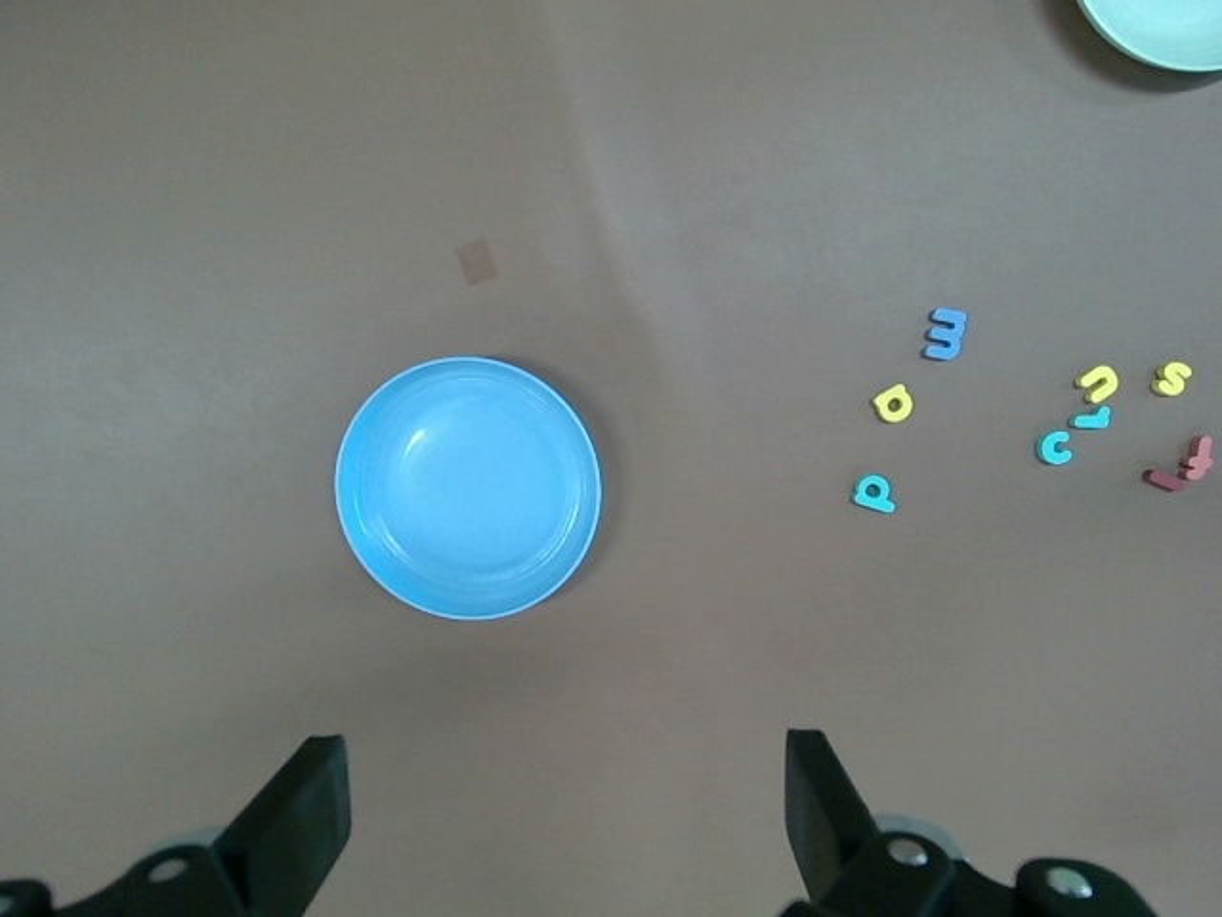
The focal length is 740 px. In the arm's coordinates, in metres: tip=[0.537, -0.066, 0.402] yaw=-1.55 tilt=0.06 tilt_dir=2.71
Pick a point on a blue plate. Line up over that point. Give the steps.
Blue plate: pixel (468, 486)
Going straight down, the gripper lands at: (618, 470)
Gap right in the picture ≈ -0.115 m
Gap up in the picture ≈ -0.010 m
Picture right, in the arm's axes = (cos(yaw), sin(yaw)) = (cos(-1.55), sin(-1.55)) = (0.021, -1.000)
Picture up, in the arm's axes = (-sin(yaw), cos(yaw)) = (1.000, 0.021)
Move = gap right · picture right + gap up · picture up = -0.115 · (0.021, -1.000) + (-0.010) · (1.000, 0.021) = (-0.012, 0.115) m
New position = tip + move = (0.537, -0.066) + (-0.012, 0.115) = (0.525, 0.049) m
Distance to move = √((-0.012)² + 0.115²) = 0.116 m
Lined up before the move (within 0.02 m)? 0.116 ≥ 0.02, so no
